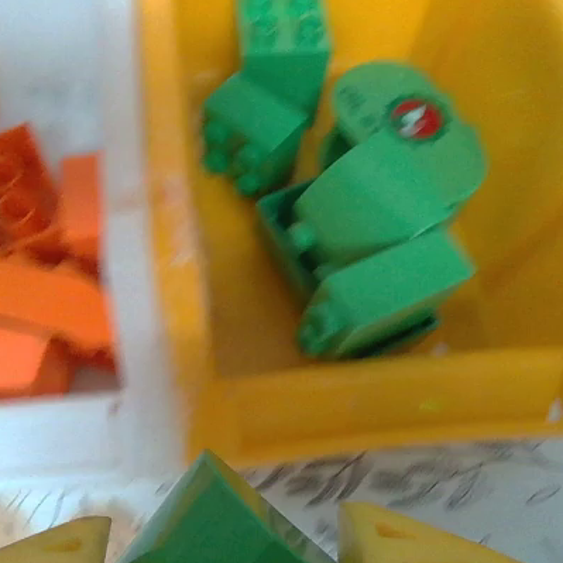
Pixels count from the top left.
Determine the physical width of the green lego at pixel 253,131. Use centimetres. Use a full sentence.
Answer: To fit around the green lego at pixel 253,131, the fingers should spread 3.7 centimeters.
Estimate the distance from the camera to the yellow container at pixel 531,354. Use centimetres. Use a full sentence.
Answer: The camera sees the yellow container at pixel 531,354 at a depth of 14.4 centimeters.
